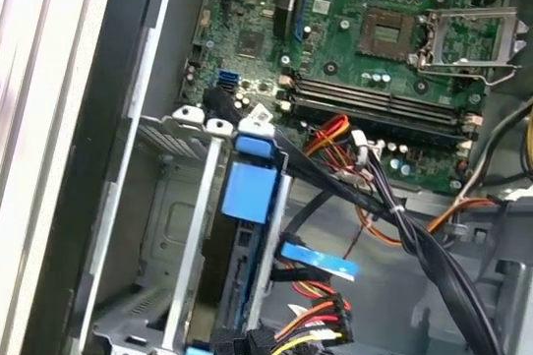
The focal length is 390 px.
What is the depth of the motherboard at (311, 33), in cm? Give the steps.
Real size ≈ 24.5 cm
Opposite edges: (202, 5), (499, 82)
Size in pixels = sqrt((499 - 202)^2 + (82 - 5)^2) = 307 px
Depth = focal length * real size / size in pixels = 390 * 24.5 / 307 = 31.1 cm
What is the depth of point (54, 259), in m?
0.178
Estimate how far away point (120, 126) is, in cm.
18.2
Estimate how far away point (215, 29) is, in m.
0.337
